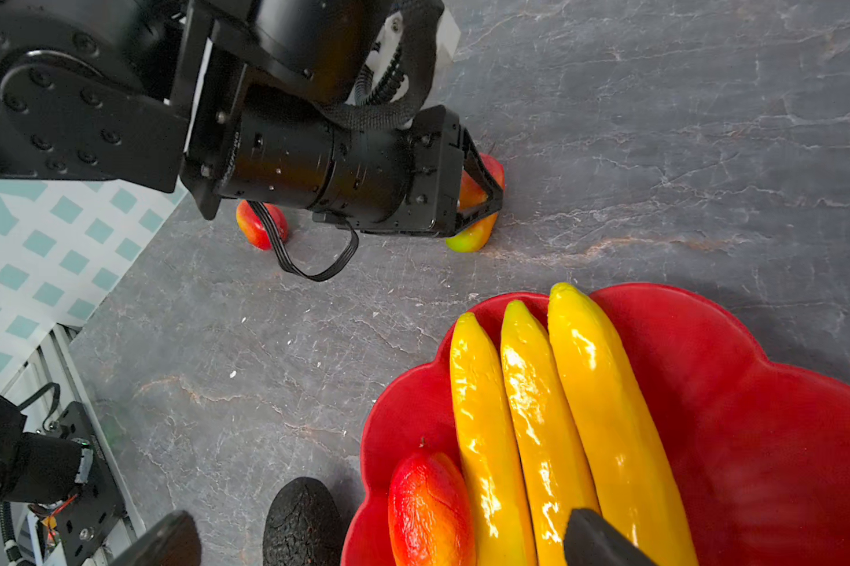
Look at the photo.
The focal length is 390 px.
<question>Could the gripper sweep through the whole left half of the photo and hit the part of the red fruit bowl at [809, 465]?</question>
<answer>No</answer>
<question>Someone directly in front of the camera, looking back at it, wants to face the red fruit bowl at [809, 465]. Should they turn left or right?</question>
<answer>Left</answer>
